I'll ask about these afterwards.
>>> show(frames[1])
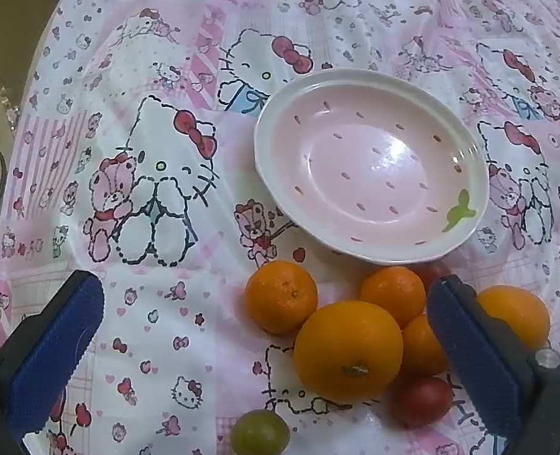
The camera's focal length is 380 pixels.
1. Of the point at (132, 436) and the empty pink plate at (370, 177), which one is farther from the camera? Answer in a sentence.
Comparing the point at (132, 436) and the empty pink plate at (370, 177), the more distant object is the empty pink plate at (370, 177).
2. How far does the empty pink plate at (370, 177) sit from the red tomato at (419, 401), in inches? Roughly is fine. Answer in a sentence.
Taking depth into account, the red tomato at (419, 401) and the empty pink plate at (370, 177) are 7 inches apart.
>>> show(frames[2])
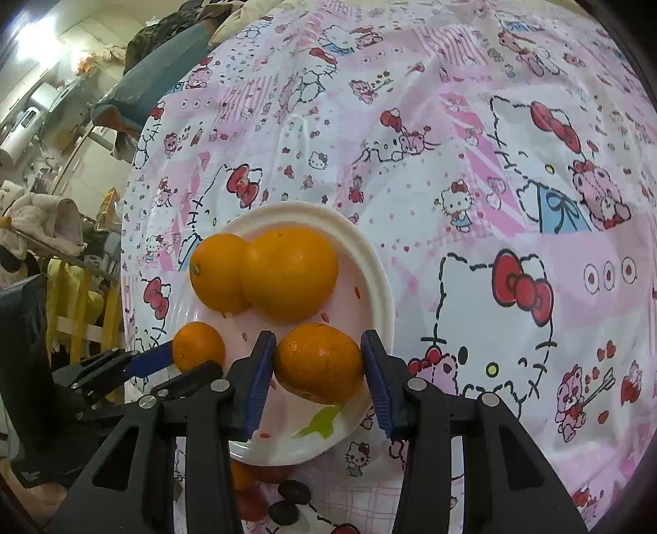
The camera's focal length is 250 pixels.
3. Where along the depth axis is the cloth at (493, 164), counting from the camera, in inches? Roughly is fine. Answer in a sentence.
The cloth at (493, 164) has a depth from the camera of 5 inches.
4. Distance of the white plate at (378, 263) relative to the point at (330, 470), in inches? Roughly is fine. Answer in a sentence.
The point at (330, 470) and the white plate at (378, 263) sit about 5 inches from each other.
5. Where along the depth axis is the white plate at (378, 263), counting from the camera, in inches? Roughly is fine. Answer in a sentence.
From the viewpoint of this photo, the white plate at (378, 263) is 6 inches away.
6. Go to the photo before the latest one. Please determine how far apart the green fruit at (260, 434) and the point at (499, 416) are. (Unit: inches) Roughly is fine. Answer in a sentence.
The straight-line distance between the green fruit at (260, 434) and the point at (499, 416) is 6 inches.
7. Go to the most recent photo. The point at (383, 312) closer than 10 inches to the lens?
Yes.
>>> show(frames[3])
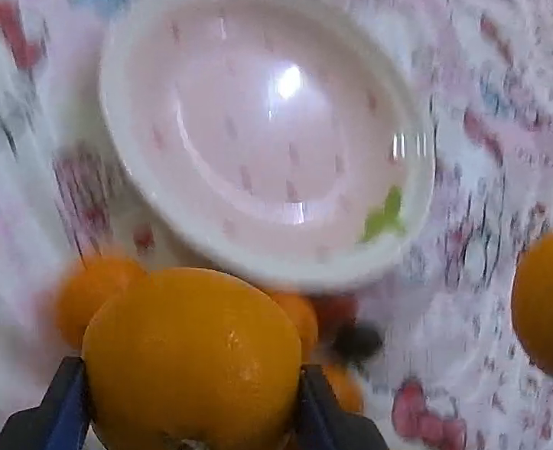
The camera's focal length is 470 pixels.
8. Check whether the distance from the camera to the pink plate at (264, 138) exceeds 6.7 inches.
Yes.
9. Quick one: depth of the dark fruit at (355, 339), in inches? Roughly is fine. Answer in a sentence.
The camera sees the dark fruit at (355, 339) at a depth of 9 inches.
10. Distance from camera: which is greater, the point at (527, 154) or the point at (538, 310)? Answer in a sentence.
Comparing the point at (527, 154) with the point at (538, 310), the object at greater depth is the point at (527, 154).
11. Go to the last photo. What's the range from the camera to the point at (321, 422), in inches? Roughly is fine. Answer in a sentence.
The distance between the camera and the point at (321, 422) comes out to 4 inches.
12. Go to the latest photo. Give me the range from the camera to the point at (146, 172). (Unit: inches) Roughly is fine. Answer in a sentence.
The scene depth at the point at (146, 172) is 8 inches.
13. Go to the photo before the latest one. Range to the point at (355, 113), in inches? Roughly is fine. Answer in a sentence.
The distance between the camera and the point at (355, 113) comes out to 8 inches.
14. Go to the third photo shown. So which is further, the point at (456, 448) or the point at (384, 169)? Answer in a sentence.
From the camera's viewpoint, the farther of the point at (456, 448) and the point at (384, 169) is the point at (384, 169).
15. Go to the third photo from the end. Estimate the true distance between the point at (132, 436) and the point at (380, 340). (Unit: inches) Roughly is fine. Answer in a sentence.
The segment joining the point at (132, 436) and the point at (380, 340) has a length of 6 inches.
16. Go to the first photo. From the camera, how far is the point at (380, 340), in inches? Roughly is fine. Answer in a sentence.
Measured from the camera, the point at (380, 340) is 8 inches away.
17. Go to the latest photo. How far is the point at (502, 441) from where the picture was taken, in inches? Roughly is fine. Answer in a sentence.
Along the camera's viewing axis, the point at (502, 441) is 10 inches out.
